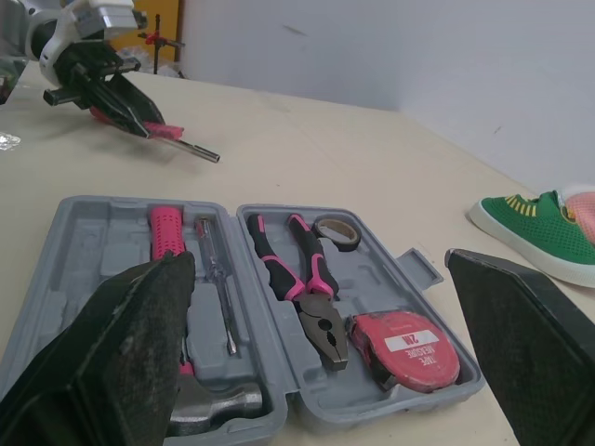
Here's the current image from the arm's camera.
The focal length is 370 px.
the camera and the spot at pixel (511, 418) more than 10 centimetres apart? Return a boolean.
false
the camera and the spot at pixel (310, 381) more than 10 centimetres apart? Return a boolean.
true
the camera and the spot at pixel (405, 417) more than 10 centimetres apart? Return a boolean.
true
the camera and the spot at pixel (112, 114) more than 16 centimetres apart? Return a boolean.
true
